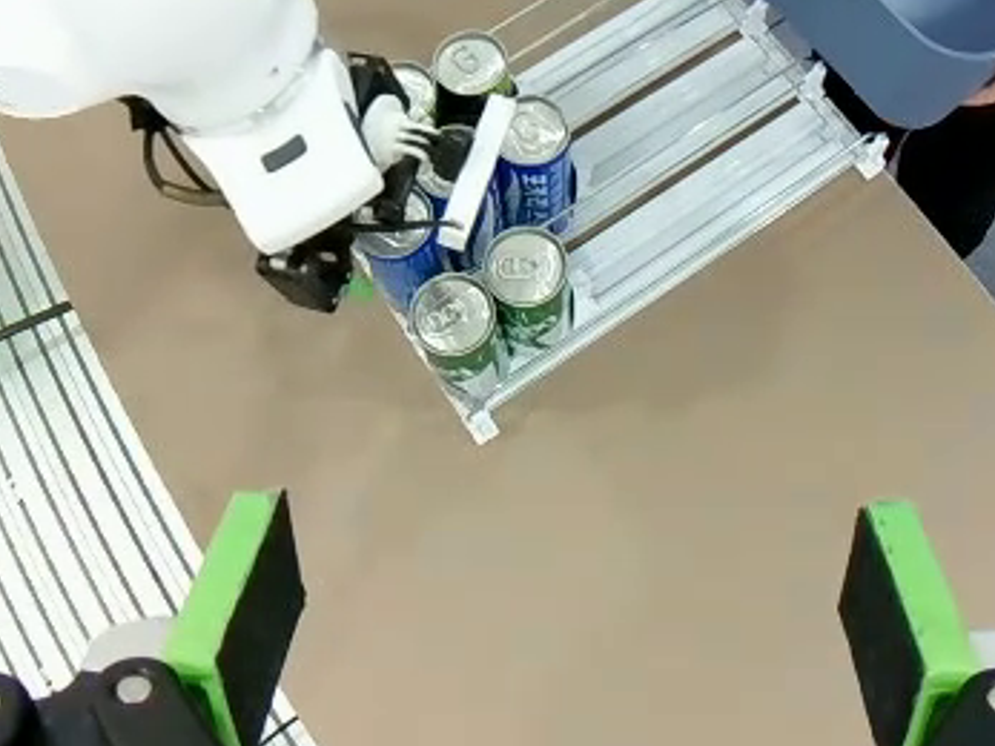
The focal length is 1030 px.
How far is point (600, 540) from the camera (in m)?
0.699
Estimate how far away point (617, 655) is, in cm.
67.0
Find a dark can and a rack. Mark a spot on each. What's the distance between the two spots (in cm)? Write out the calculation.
Dark can: at (529, 265), depth ≈ 62.1 cm
Rack: at (706, 130), depth ≈ 80.0 cm
Gap in the image plane ≈ 16.8 cm
Depth gap = 80.0 - 62.1 = 17.9 cm
Distance = sqrt(gap in the image plane^2 + depth gap^2) = sqrt(16.8^2 + 17.9^2) = 24.5 cm
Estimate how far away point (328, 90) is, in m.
0.454
